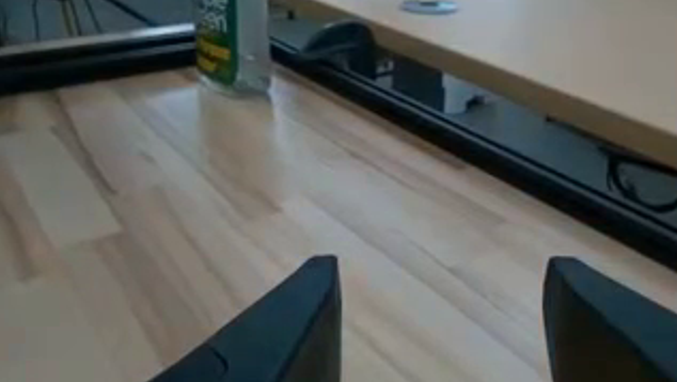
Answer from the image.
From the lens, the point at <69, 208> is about 47 centimeters away.
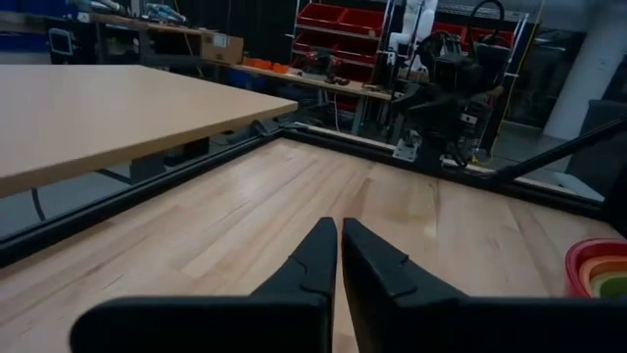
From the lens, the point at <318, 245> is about 8 centimeters away.
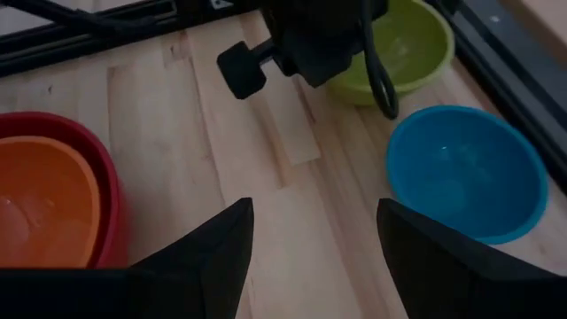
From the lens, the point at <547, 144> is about 35 centimeters away.
